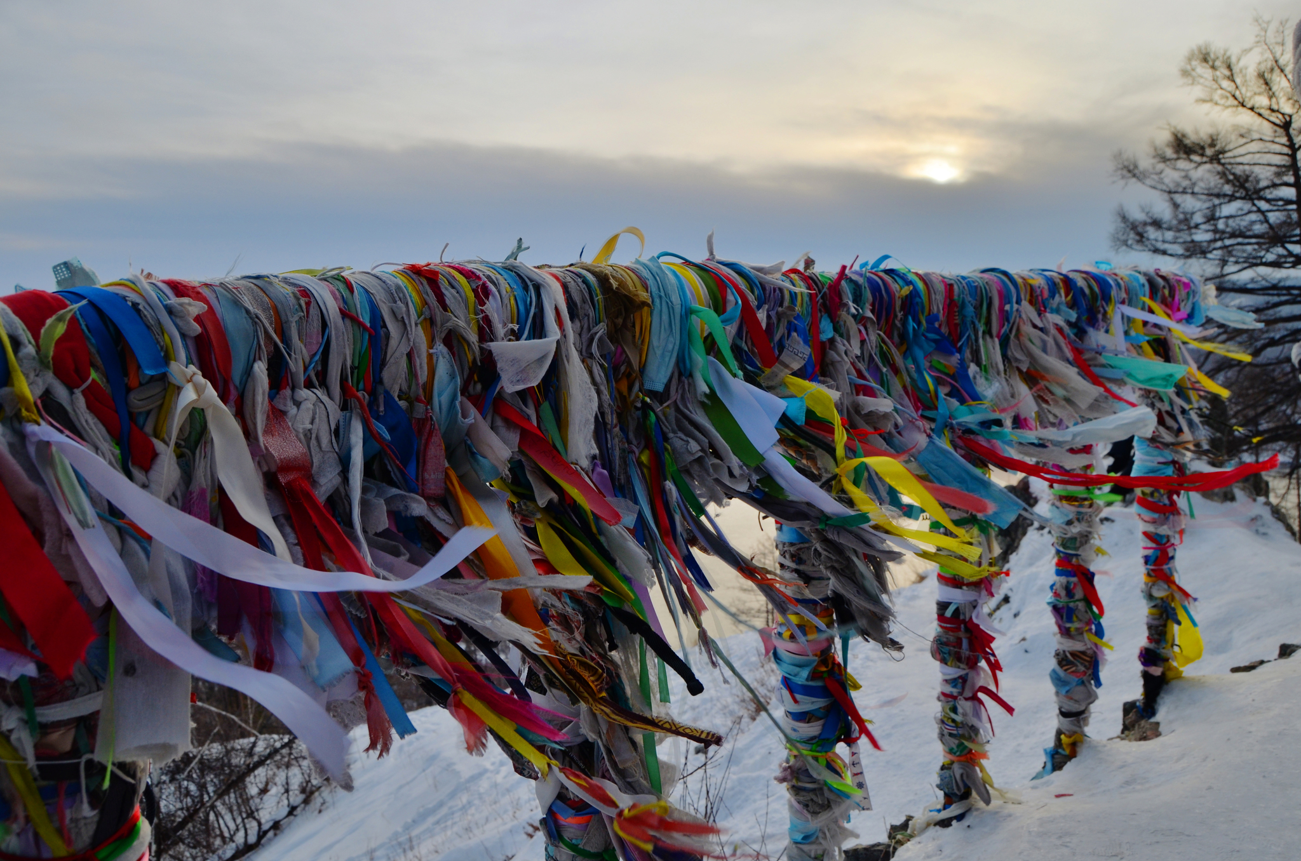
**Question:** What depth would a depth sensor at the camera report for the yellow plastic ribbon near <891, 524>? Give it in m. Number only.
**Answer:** 1.27

